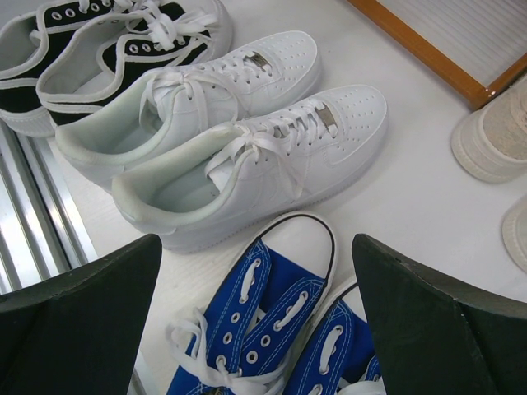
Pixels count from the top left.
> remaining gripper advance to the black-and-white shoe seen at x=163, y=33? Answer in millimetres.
250mm
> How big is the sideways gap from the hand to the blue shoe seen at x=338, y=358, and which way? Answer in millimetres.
63mm to the right
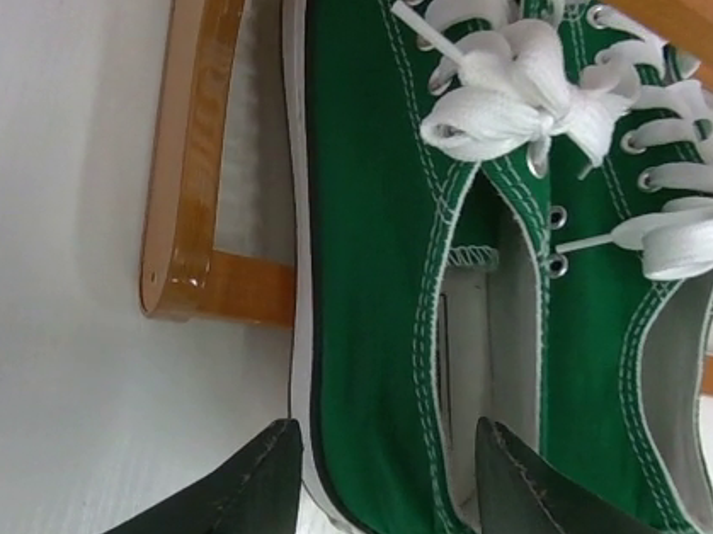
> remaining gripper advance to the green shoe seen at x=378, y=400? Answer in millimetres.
19mm
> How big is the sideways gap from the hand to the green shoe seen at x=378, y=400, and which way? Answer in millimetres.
2mm to the left
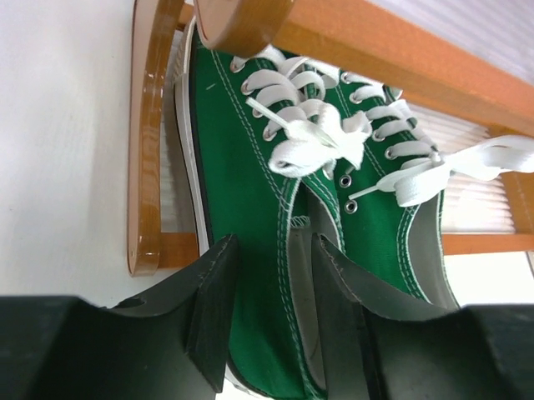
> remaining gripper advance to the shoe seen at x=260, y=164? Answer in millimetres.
23mm
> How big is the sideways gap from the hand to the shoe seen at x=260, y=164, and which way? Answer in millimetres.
6mm to the left
